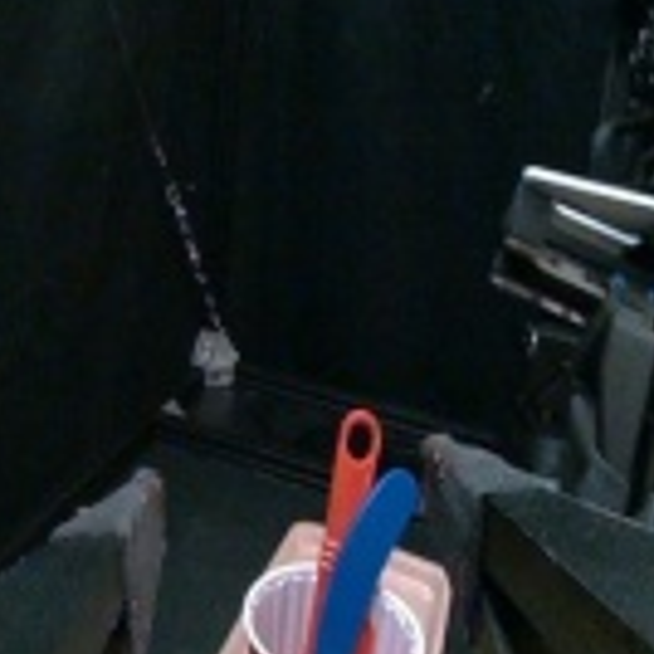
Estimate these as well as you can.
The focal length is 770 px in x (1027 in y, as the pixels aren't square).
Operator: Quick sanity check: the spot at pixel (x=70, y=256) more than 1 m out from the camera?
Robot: no
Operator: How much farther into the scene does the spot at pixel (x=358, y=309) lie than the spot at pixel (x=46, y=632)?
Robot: around 0.800 m
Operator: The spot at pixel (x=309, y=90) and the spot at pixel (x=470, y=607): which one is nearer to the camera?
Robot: the spot at pixel (x=470, y=607)
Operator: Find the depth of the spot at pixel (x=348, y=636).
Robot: around 0.368 m
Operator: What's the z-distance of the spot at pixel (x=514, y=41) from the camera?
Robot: around 0.799 m
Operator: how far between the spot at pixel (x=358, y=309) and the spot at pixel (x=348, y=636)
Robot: around 0.534 m
